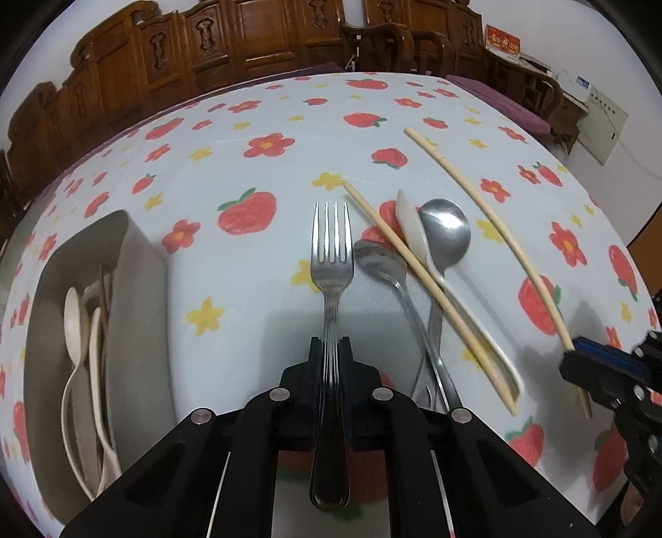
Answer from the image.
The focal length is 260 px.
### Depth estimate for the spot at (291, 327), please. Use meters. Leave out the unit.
0.141

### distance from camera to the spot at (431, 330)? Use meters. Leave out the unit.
0.136

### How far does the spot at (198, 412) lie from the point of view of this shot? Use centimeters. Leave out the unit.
6.7

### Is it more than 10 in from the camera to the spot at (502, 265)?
No.

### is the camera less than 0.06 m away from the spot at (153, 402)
No.

